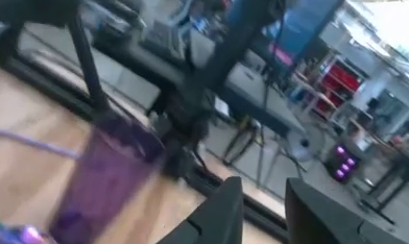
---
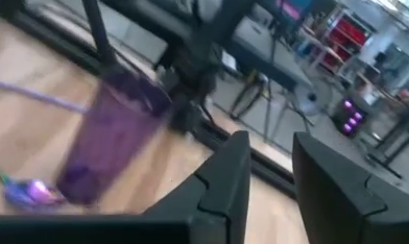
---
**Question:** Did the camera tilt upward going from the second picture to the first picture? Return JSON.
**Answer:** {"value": "yes"}

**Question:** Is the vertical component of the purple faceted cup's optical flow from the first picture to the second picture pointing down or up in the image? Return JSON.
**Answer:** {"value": "up"}

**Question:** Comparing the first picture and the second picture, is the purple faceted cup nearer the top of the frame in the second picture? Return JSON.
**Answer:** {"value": "yes"}

